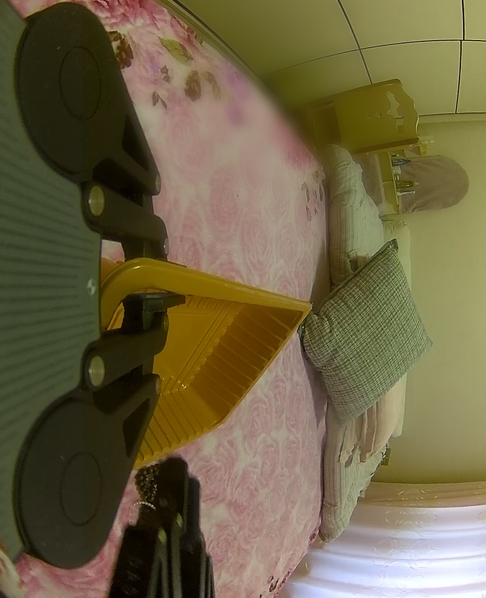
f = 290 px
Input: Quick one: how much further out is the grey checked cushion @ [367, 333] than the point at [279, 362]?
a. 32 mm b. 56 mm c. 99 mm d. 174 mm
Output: c
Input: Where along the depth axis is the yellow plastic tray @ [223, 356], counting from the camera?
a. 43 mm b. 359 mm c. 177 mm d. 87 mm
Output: b
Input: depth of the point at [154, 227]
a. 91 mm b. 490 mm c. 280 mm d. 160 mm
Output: a
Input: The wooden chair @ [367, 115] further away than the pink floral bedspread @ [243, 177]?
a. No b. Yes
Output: b
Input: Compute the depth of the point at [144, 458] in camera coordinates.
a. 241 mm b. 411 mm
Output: a
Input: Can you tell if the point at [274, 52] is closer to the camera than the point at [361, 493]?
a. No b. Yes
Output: b
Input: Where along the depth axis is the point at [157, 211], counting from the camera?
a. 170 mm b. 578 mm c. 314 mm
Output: c
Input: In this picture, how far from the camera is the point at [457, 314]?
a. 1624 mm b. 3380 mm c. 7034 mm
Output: a
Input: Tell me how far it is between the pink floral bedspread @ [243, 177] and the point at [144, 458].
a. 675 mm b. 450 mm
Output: b
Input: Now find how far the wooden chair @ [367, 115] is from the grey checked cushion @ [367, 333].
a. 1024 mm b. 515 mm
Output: a
